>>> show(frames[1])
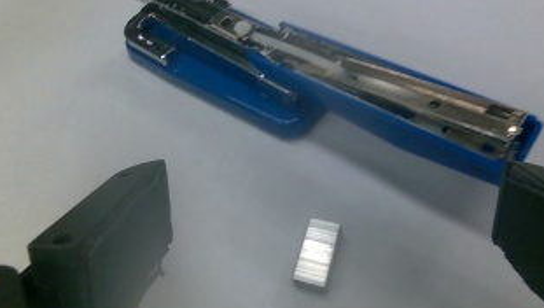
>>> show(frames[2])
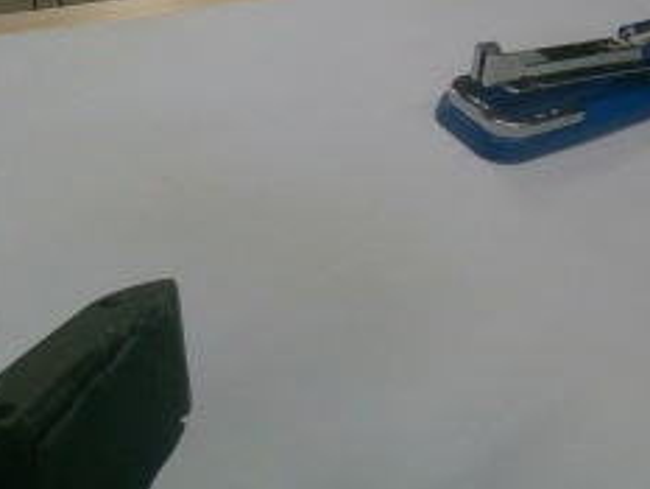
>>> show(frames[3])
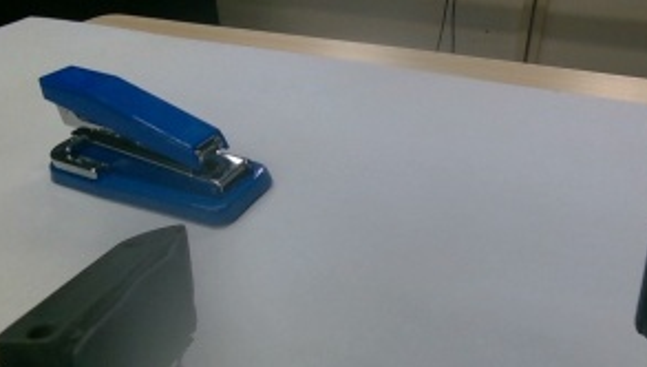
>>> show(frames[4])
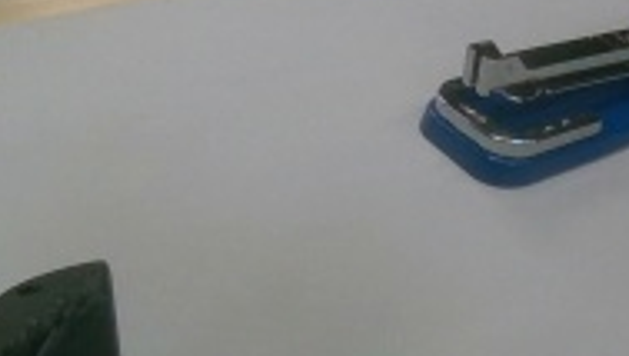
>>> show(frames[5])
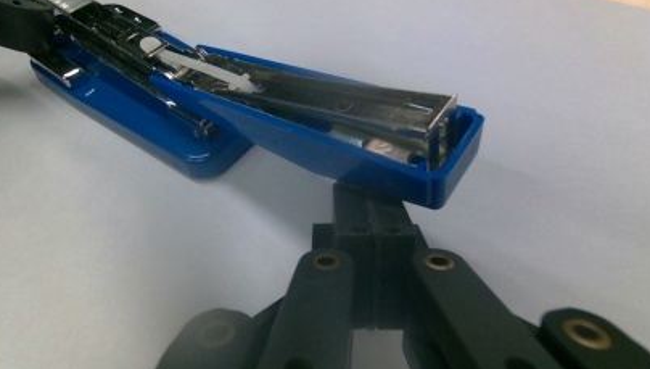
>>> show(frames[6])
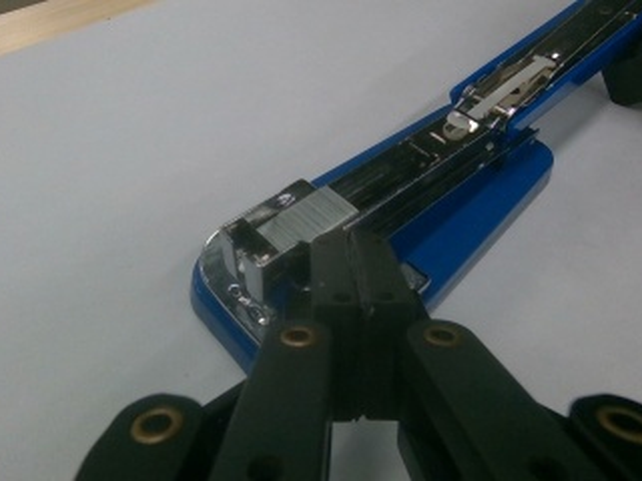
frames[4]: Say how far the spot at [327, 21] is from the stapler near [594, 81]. 0.148 m.
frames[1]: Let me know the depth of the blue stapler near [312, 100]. 0.160 m.
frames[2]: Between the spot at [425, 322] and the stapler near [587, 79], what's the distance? 0.158 m.
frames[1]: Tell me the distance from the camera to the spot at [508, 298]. 0.122 m.
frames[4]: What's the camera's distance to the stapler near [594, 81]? 0.273 m.
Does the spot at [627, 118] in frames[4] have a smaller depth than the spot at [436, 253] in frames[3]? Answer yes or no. No.
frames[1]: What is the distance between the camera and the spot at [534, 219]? 0.076 m.
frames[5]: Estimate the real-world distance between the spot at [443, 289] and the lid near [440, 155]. 0.030 m.
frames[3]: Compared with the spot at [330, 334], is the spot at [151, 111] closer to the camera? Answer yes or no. No.
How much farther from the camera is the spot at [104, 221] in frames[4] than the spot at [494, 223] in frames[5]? 0.124 m.
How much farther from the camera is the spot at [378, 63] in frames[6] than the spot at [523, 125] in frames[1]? 0.100 m.
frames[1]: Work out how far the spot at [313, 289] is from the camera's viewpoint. 0.138 m.
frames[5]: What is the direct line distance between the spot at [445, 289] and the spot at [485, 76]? 0.139 m.
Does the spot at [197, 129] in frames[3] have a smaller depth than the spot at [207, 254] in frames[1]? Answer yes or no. No.
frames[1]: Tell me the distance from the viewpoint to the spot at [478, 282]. 0.126 m.
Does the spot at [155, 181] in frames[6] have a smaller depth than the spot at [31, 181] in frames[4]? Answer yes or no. Yes.
